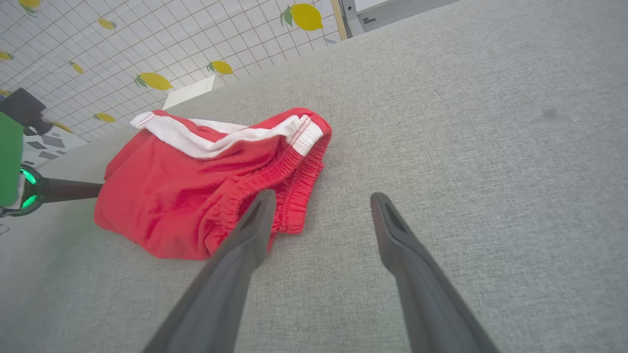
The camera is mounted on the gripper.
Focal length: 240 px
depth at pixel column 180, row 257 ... 19.2 centimeters.
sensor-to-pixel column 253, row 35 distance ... 74.4 centimeters.
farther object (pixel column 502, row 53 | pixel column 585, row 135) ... Pixel column 502, row 53.
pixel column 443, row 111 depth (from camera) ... 20.1 centimeters.
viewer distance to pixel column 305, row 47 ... 78.0 centimeters.
